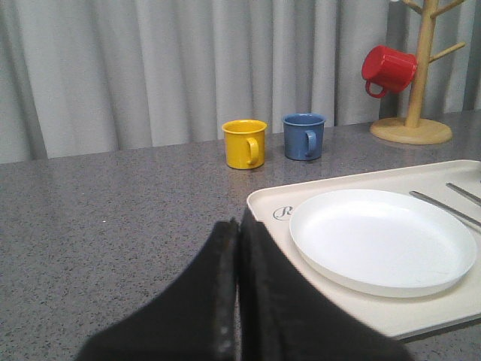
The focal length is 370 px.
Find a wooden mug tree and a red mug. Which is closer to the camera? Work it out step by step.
Wooden mug tree: pixel (411, 129), depth ≈ 75.8 cm
Red mug: pixel (389, 68), depth ≈ 68.0 cm
Depths: 68.0 < 75.8
Closer to the camera: red mug
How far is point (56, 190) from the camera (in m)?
0.587
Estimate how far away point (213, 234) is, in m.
0.113
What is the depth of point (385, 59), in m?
0.680
